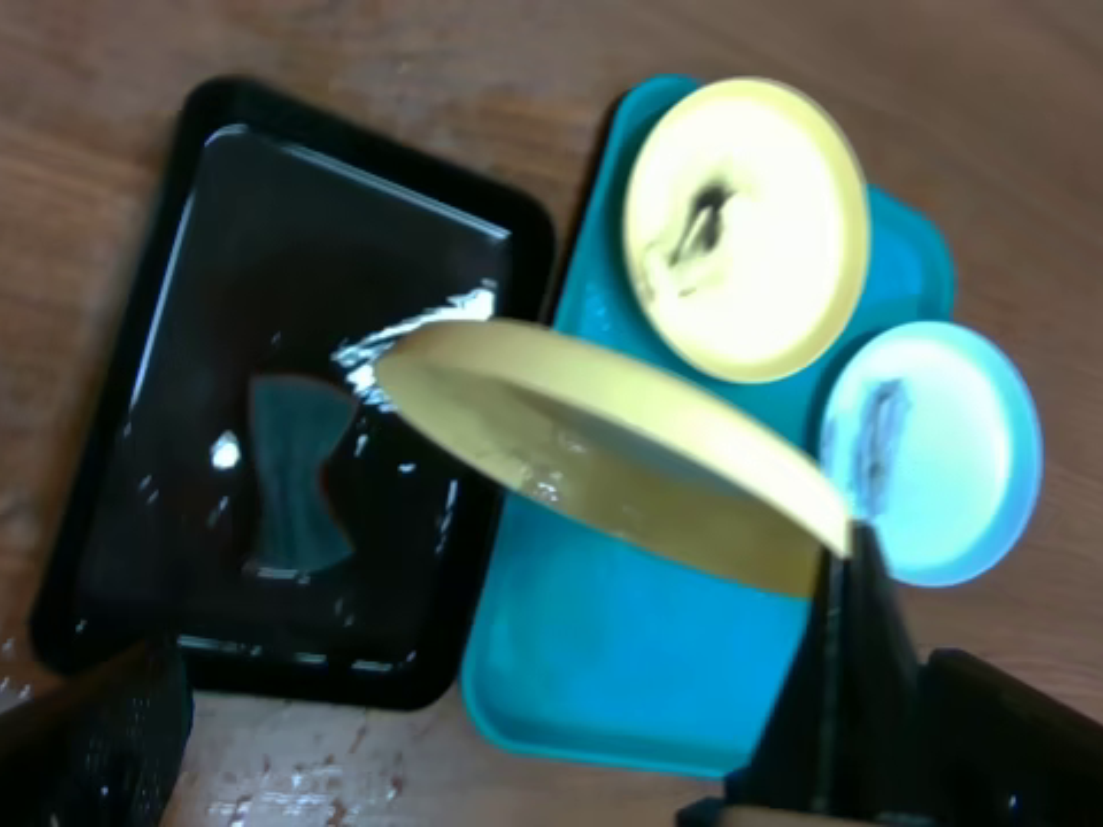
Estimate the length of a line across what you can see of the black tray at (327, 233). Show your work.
Actual size ≈ 28.6 cm
Opposite edges: (230, 691), (392, 142)
Size in the image = √((392 − 230)² + (691 − 142)²) = 572 px
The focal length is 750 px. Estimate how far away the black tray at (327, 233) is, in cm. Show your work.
Distance from the camera = focal length × actual size / size in the image = 750 × 28.6 / 572 = 37.5 cm
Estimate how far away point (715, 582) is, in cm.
48.4
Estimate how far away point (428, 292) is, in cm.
40.3
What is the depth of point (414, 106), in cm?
40.5
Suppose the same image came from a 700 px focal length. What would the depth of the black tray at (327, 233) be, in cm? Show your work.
Distance from the camera = focal length × actual size / size in the image = 700 × 28.6 / 572 = 35.0 cm
